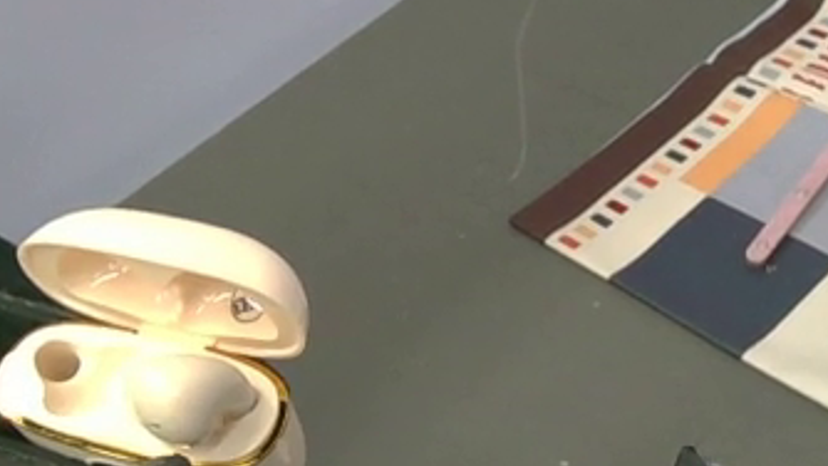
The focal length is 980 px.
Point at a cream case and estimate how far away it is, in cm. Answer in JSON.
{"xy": [187, 301], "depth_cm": 16.9}
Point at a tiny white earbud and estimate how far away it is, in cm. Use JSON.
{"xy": [187, 397], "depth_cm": 15.2}
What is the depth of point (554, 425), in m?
0.51
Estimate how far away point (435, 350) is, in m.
0.56
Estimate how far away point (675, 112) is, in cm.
64.2
